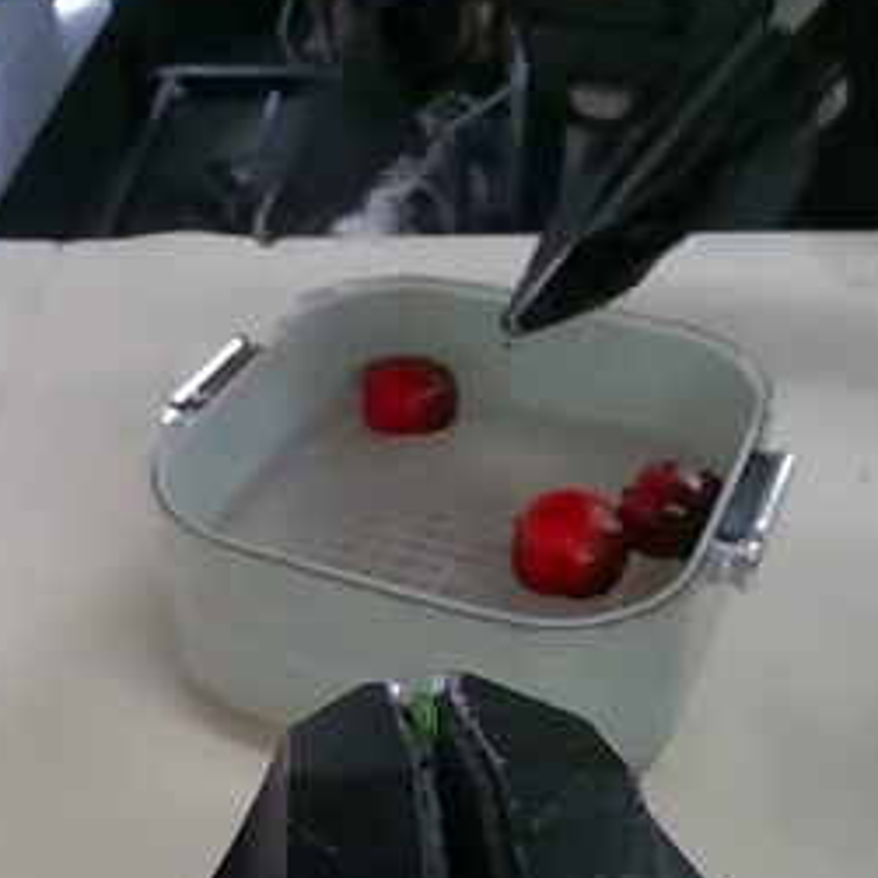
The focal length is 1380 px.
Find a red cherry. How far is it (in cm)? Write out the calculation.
Location: (571, 550)
Edge pixels: (515, 543), (624, 543)
Apparent size = 624 − 515 = 109 px
Real size ≈ 2.9 cm
Distance from the camera = focal length × real size ÷ apparent size = 1380 × 2.9 ÷ 109 = 36.7 cm
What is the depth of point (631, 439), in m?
0.429
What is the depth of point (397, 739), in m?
0.081
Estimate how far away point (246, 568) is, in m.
0.338
